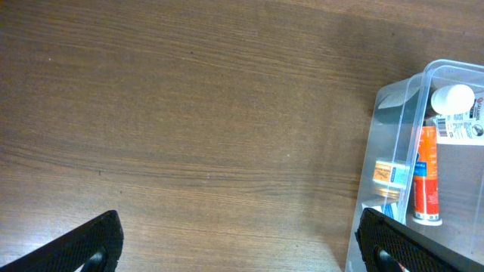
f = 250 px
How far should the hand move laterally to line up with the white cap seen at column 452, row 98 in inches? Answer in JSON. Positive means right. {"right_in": 8.5}
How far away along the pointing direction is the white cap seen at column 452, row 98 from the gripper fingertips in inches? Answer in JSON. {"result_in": 6.7}
